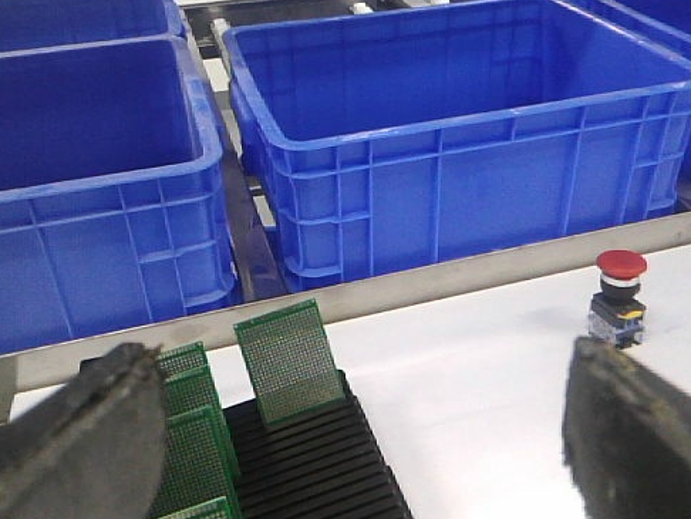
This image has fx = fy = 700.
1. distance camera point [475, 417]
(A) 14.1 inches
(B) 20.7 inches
(B) 20.7 inches
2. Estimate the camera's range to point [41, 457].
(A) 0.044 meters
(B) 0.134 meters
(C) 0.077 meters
(C) 0.077 meters
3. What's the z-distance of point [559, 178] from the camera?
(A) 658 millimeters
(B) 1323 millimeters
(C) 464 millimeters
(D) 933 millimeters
(A) 658 millimeters
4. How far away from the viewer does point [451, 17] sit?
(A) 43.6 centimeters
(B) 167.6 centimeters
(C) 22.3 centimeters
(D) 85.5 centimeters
(D) 85.5 centimeters
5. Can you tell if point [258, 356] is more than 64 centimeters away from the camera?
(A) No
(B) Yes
(A) No
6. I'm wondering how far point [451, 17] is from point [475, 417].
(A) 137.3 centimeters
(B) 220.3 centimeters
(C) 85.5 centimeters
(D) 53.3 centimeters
(D) 53.3 centimeters
